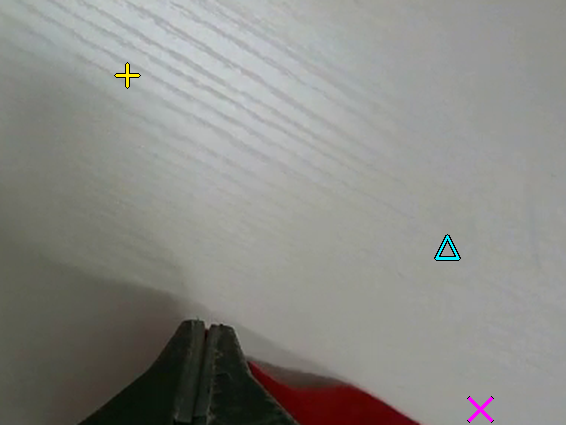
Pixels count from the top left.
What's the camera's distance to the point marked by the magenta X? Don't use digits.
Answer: Twenty-one centimetres
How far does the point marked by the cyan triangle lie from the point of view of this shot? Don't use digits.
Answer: Nineteen centimetres
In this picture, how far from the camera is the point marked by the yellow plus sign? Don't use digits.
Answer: Fifteen centimetres
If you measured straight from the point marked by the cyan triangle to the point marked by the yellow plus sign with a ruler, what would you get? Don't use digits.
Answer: Eleven centimetres
